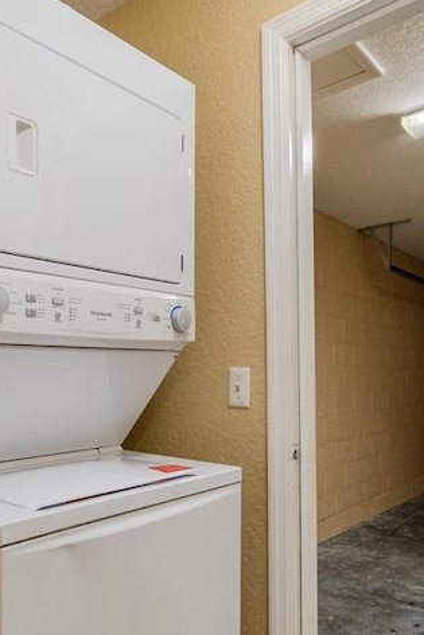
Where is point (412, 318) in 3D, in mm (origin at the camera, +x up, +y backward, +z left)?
(-46, -6103, -2033)

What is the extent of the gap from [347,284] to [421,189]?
970 mm

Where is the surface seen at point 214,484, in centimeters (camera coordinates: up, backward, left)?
(-41, -132, 0)

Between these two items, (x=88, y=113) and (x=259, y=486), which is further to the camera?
(x=259, y=486)

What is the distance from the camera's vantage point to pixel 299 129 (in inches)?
66.2

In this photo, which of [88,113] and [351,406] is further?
[351,406]

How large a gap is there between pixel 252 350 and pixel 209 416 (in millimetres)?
253

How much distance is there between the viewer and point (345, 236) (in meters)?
4.78

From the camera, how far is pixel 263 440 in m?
1.60

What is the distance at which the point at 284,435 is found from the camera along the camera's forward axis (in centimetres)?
156

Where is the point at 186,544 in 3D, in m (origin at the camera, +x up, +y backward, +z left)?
(-0.51, -1.20, 0.06)

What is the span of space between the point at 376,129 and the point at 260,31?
1.63 metres

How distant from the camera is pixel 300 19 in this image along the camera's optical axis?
1.65 m

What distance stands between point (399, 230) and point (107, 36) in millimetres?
4258

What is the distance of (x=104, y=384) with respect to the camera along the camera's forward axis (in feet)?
4.47

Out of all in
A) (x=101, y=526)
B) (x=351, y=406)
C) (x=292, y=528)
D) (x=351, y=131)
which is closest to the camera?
(x=101, y=526)

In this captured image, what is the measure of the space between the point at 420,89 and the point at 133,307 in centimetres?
212

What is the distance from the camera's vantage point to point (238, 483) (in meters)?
1.39

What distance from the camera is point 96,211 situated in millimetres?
1232

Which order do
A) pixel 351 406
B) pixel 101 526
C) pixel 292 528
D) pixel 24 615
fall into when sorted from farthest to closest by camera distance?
1. pixel 351 406
2. pixel 292 528
3. pixel 101 526
4. pixel 24 615

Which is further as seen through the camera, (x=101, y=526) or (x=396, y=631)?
(x=396, y=631)

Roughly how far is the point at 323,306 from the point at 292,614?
3.07 metres

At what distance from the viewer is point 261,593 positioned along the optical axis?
156cm
